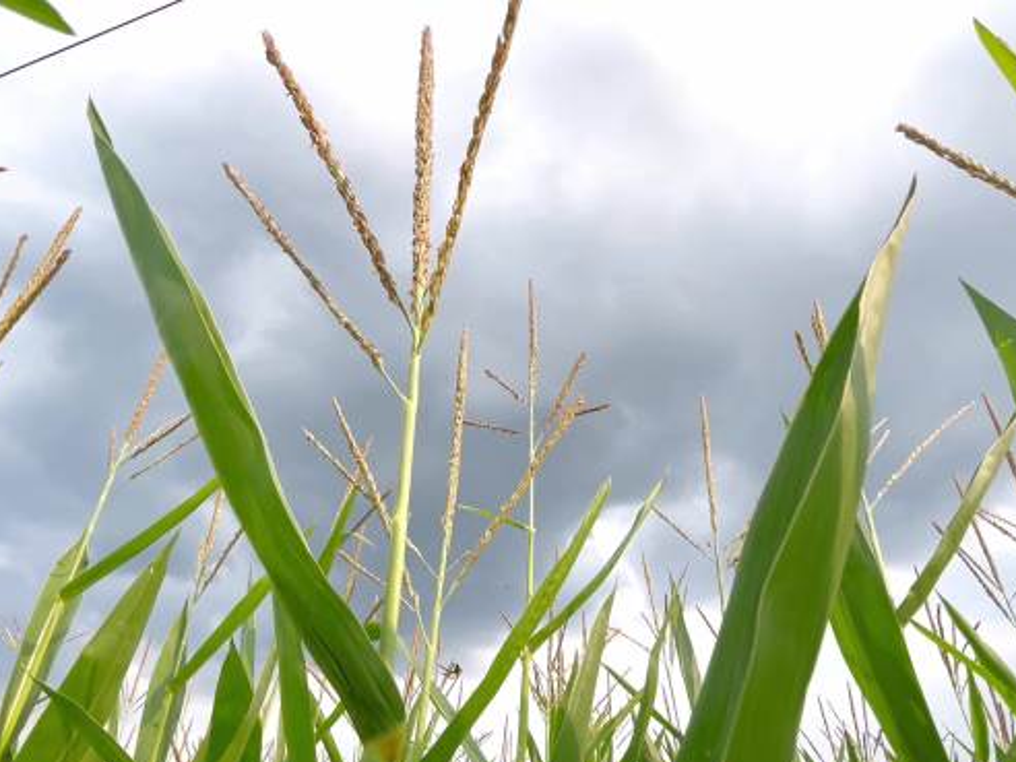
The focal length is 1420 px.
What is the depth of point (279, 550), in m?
0.771
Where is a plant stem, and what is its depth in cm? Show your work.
Position in the image: (403, 504)
Opposite edges: (387, 661), (416, 335)
Size in pixels = √((416 - 387)² + (661 - 335)²) = 327 px
True size ≈ 21.6 cm
Depth = focal length × true size / size in pixels = 1420 × 21.6 / 327 = 93.8 cm
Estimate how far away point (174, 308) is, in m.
0.763
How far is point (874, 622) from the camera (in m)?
0.838
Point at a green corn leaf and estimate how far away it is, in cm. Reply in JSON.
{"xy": [250, 465], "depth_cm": 76.8}
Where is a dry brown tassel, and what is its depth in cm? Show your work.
Position in the image: (335, 172)
Opposite edges: (265, 32), (409, 323)
Size in pixels = √((409 - 265)² + (323 - 32)²) = 325 px
True size ≈ 23.6 cm
Depth = focal length × true size / size in pixels = 1420 × 23.6 / 325 = 103.1 cm
